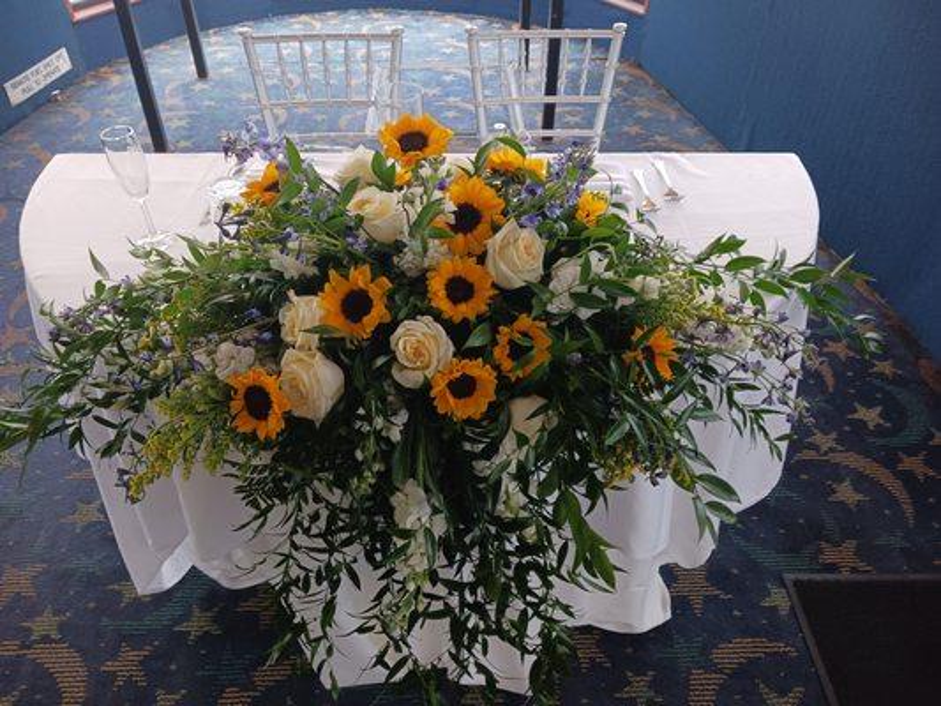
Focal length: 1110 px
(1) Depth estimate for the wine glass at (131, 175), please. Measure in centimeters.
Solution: Estimated at 170.1 centimeters.
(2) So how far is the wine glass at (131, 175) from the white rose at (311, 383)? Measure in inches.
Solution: Just about 28.0 inches.
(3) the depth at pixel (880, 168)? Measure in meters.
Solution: Estimated at 2.541 meters.
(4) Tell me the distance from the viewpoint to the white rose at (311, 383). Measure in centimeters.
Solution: 116.1 centimeters from the camera.
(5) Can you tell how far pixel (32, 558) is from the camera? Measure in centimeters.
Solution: Maybe 196.7 centimeters.
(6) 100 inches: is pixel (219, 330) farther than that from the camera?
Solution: Nope.
